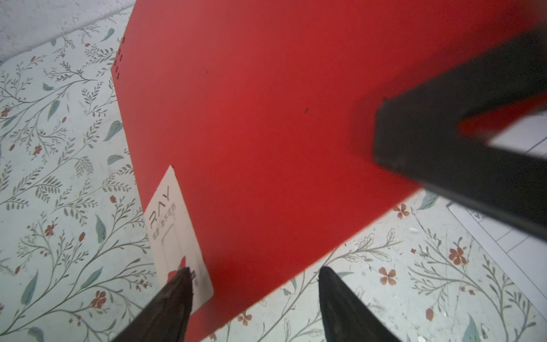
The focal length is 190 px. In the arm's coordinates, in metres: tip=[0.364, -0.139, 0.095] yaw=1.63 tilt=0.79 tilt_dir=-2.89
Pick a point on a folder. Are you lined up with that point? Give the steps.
Folder: pixel (266, 118)
Where the gripper would land, going straight down: (255, 280)
Error right in the image ≈ 0.011 m
Error up in the image ≈ 0.063 m
Image right, in the arm's axes = (cos(yaw), sin(yaw)) = (cos(1.63), sin(1.63)) = (-0.059, 0.998)
Image up, in the arm's axes = (-sin(yaw), cos(yaw)) = (-0.998, -0.059)
Move = error right × image right + error up × image up = 0.011 × (-0.059, 0.998) + 0.063 × (-0.998, -0.059) = (-0.064, 0.007) m
Target = tip + move = (0.364, -0.139) + (-0.064, 0.007) = (0.300, -0.132) m
Distance to move = √((-0.064)² + 0.007²) = 0.064 m
Lined up (within 0.02 m)? 0.064 ≥ 0.02, so no
